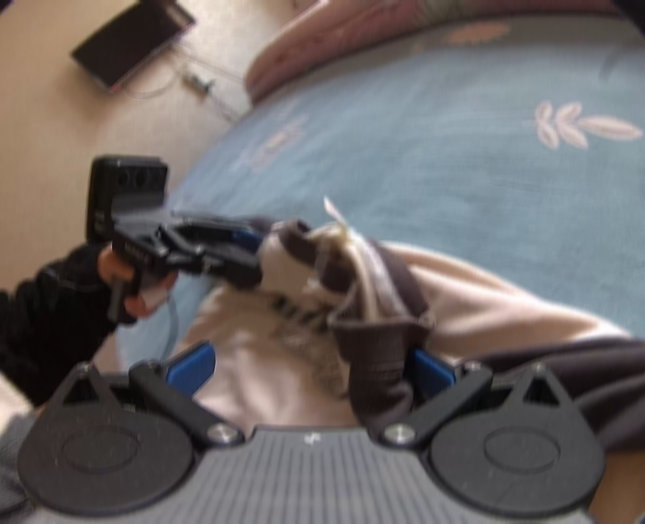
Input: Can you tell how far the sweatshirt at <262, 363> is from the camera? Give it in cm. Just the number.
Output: 21.0
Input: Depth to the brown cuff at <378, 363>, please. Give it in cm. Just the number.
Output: 11.9
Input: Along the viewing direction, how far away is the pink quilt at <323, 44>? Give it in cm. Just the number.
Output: 77.5
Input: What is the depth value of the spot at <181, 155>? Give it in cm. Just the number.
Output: 151.6
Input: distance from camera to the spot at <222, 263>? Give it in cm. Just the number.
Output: 21.0
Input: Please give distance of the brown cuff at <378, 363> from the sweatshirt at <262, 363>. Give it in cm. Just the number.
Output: 11.4
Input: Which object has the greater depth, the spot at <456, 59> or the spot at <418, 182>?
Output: spot at <456, 59>
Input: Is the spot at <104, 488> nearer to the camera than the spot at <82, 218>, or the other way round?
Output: spot at <104, 488>
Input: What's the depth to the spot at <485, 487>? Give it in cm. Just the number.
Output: 3.7
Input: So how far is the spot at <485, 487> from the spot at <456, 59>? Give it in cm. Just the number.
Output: 45.4
